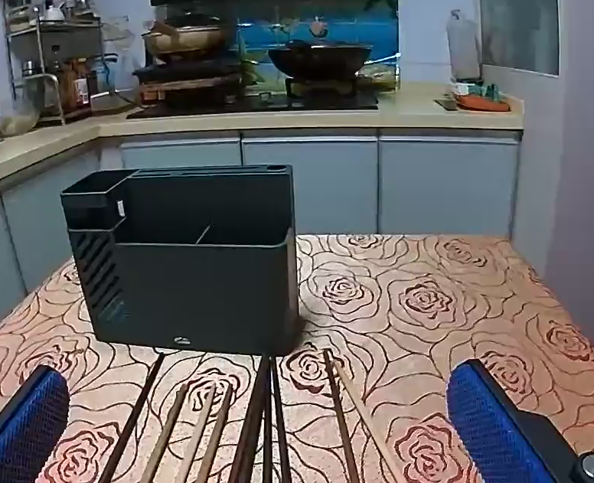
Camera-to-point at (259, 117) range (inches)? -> ~47.8 inches
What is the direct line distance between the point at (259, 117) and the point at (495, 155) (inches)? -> ~25.1 inches
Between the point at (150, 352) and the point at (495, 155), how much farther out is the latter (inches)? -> ~28.2 inches
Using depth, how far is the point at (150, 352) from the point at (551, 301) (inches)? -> ~17.7 inches
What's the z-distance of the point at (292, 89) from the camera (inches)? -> ~57.7 inches
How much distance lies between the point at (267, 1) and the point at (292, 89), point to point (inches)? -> ~16.8 inches
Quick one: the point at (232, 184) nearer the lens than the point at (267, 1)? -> yes
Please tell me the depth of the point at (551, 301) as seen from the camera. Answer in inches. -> ~19.4 inches
